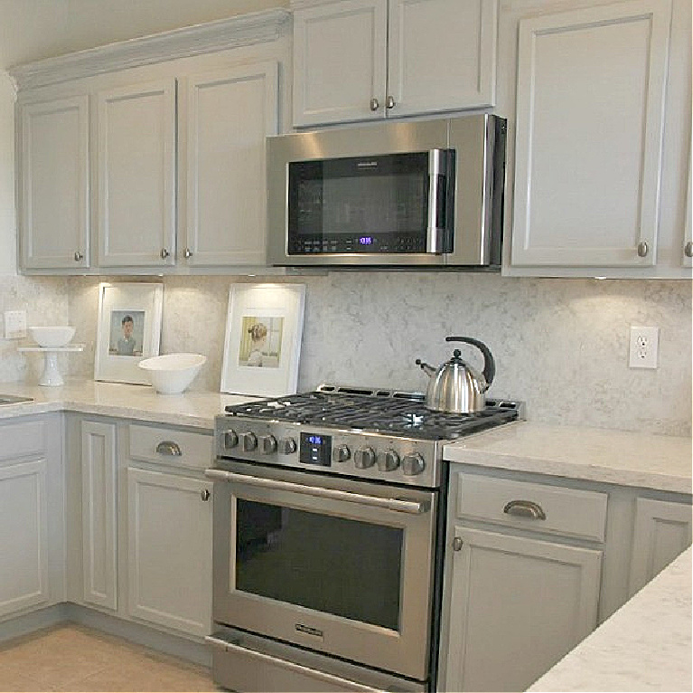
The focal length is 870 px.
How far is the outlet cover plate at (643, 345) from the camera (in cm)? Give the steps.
Edge pixels: (643, 326), (643, 369)
Actual size ≈ 13.8 cm
Apparent size = 369 − 326 = 43 px
Distance = focal length × actual size / apparent size = 870 × 13.8 / 43 = 279.2 cm
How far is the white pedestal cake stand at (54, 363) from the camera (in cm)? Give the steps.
Edge pixels: (17, 350), (83, 349)
Actual size ≈ 29.5 cm
Apparent size = √((83 − 17)² + (350 − 349)²) = 66 px
Distance = focal length × actual size / apparent size = 870 × 29.5 / 66 = 388.9 cm
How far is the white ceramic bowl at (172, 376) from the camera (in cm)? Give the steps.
Edge pixels: (139, 368), (206, 358)
Actual size ≈ 28.1 cm
Apparent size = √((206 − 139)² + (368 − 358)²) = 68 px
Distance = focal length × actual size / apparent size = 870 × 28.1 / 68 = 359.5 cm
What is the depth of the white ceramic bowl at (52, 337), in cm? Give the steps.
Edge pixels: (30, 333), (75, 333)
Actual size ≈ 20.0 cm
Apparent size = 75 − 30 = 45 px
Distance = focal length × actual size / apparent size = 870 × 20.0 / 45 = 386.7 cm
